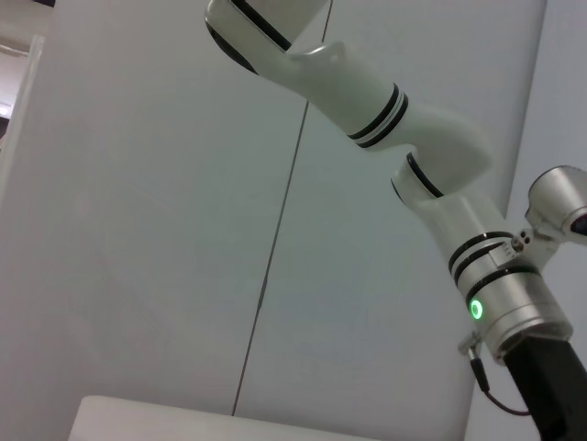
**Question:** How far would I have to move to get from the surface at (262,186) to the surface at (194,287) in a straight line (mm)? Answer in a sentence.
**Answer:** It's about 178 millimeters.

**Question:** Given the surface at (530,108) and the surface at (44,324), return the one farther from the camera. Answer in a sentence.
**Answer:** The surface at (530,108) is the farther one.

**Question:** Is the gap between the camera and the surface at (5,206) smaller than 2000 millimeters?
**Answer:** yes

